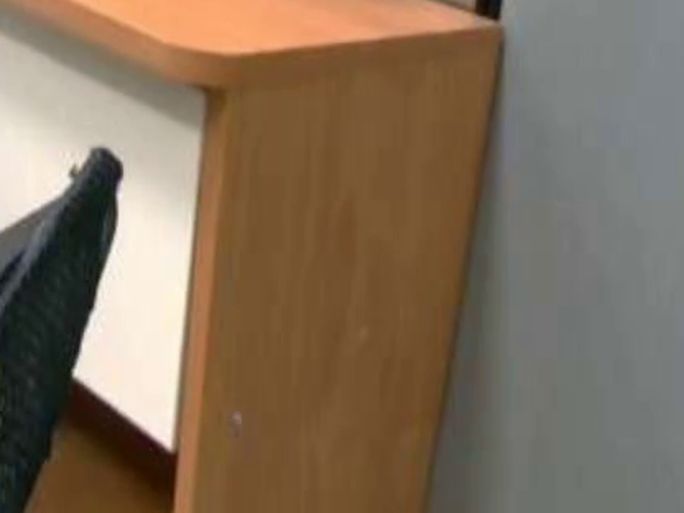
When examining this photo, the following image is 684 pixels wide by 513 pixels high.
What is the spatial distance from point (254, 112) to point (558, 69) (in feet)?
0.87

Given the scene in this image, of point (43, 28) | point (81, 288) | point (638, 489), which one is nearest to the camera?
point (81, 288)

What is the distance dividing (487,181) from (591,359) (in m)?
0.12

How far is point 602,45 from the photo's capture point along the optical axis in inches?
20.11

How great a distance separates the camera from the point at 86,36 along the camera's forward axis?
1.150ft

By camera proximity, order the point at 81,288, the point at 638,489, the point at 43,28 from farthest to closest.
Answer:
the point at 638,489 > the point at 43,28 > the point at 81,288

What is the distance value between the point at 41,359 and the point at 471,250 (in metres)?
0.51

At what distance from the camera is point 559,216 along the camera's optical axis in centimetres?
54.4

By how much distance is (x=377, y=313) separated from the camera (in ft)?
1.60

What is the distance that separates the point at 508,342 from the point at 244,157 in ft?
0.97

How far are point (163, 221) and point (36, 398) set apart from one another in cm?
26.5

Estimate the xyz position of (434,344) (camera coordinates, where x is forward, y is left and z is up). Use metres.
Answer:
(0.576, -0.068, -0.047)

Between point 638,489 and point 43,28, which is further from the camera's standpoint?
point 638,489

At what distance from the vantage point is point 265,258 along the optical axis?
38.1cm

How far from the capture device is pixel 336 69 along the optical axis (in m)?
0.39

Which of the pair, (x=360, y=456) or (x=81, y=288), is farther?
(x=360, y=456)

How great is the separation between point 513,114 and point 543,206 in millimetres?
53

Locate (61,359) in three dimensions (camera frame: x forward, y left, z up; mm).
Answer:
(106, 35, -10)

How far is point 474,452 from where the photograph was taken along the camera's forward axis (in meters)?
0.61

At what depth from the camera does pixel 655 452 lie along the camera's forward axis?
1.724 feet

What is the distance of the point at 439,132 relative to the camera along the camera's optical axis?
1.647 feet

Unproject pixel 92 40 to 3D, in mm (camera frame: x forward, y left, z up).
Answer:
(349, 105, 70)

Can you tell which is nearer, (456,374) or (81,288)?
(81,288)
